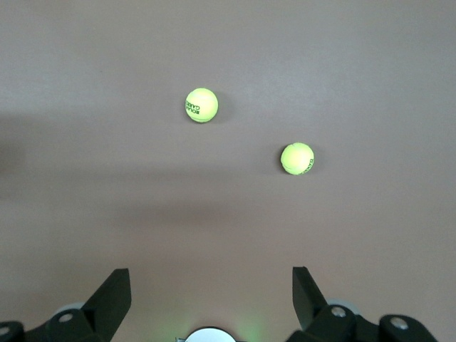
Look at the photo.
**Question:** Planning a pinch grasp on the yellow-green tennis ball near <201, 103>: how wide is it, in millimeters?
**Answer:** 65

